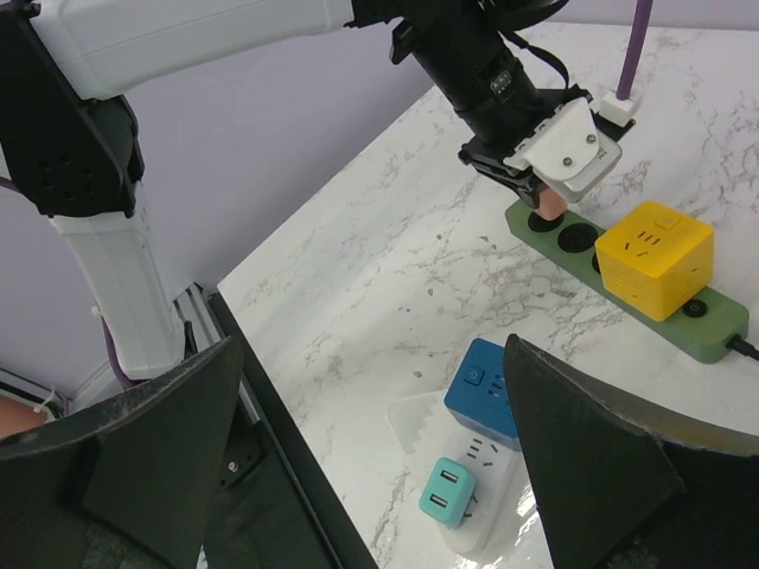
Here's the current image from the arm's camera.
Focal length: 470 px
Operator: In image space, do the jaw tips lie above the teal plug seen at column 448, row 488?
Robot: yes
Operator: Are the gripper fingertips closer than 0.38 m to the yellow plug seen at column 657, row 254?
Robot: yes
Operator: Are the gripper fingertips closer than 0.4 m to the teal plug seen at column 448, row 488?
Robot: yes
